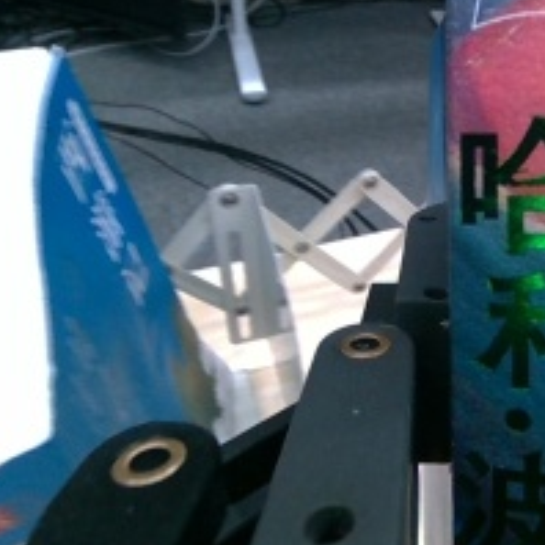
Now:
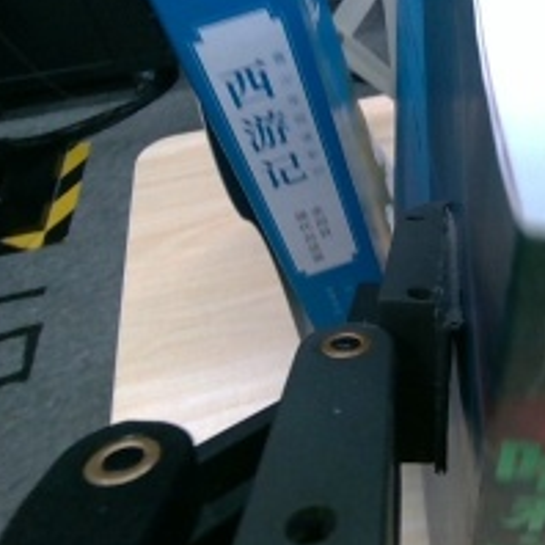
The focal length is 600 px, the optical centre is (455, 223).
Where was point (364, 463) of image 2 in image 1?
on the gripper
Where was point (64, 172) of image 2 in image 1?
out of view
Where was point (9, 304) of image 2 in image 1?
out of view
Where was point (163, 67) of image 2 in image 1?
out of view
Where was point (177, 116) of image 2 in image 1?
out of view
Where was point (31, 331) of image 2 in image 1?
out of view
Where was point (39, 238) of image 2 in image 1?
out of view
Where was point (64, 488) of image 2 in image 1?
on the gripper
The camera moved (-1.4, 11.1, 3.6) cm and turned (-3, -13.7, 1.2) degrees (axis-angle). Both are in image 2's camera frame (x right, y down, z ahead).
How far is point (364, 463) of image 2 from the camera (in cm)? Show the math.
In image 1: it moves with the camera, so can't triangulate
Depth by eye ≈ 5.5 cm
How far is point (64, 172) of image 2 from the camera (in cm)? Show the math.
In image 1: out of view, so can't triangulate
Depth by eye ≈ 137.7 cm
